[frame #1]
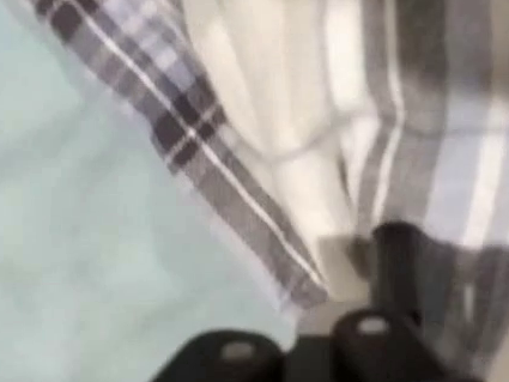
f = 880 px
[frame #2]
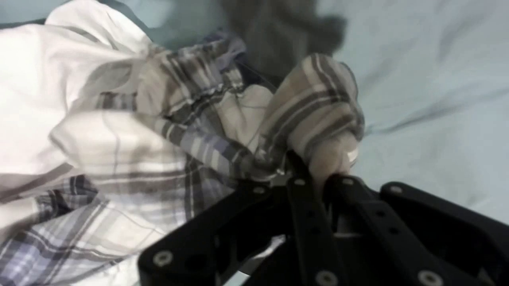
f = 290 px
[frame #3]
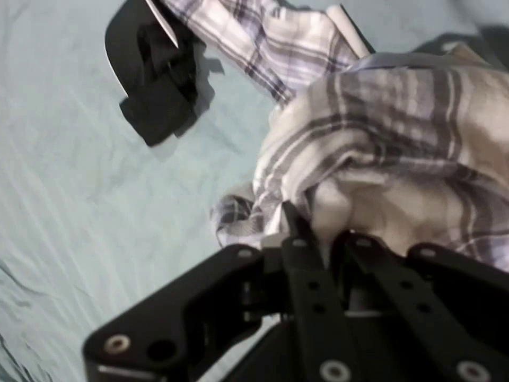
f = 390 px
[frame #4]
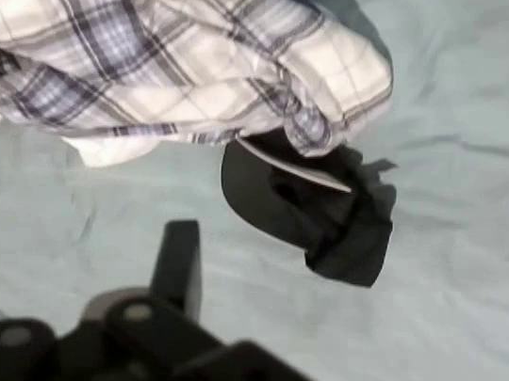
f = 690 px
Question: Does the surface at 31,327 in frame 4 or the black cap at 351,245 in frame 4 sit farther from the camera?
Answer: Seen from the camera, of the surface at 31,327 in frame 4 and the black cap at 351,245 in frame 4 the further one is the black cap at 351,245 in frame 4.

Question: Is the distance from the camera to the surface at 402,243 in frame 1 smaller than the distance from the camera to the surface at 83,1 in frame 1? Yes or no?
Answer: yes

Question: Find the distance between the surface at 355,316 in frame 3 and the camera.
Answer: The camera is separated from the surface at 355,316 in frame 3 by 97 millimeters.

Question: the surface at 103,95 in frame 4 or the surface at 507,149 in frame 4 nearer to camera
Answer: Measured from the camera, the closer of the surface at 103,95 in frame 4 and the surface at 507,149 in frame 4 is the surface at 103,95 in frame 4.

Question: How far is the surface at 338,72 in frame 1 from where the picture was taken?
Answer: The scene depth at the surface at 338,72 in frame 1 is 153 millimeters.

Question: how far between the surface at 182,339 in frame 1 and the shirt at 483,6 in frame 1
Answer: Straight-line distance, the surface at 182,339 in frame 1 to the shirt at 483,6 in frame 1: 158 millimeters.

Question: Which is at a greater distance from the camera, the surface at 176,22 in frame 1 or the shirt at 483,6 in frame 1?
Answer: Seen from the camera, of the surface at 176,22 in frame 1 and the shirt at 483,6 in frame 1 the further one is the surface at 176,22 in frame 1.

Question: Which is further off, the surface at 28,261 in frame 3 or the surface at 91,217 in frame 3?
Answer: When the surface at 28,261 in frame 3 and the surface at 91,217 in frame 3 are compared by camera distance, the farther is the surface at 28,261 in frame 3.

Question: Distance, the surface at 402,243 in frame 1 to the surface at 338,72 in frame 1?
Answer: The surface at 402,243 in frame 1 and the surface at 338,72 in frame 1 are 32 millimeters apart.

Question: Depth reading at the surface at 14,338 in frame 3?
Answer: The distance between the lens and the surface at 14,338 in frame 3 is 1068 millimeters.

